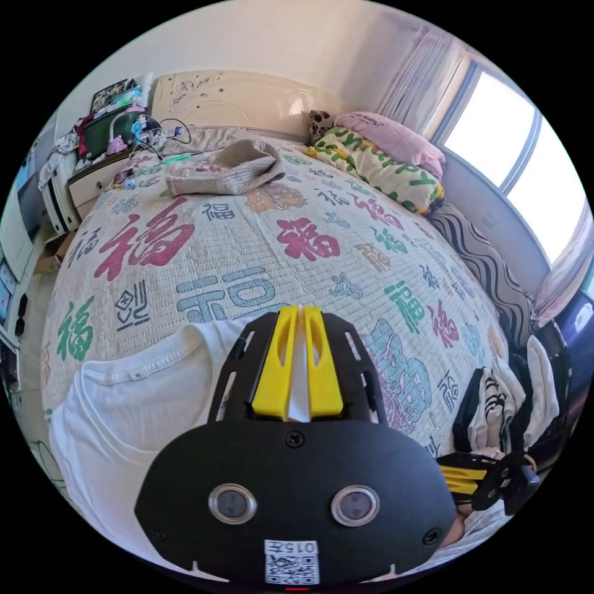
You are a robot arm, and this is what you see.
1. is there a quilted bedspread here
yes
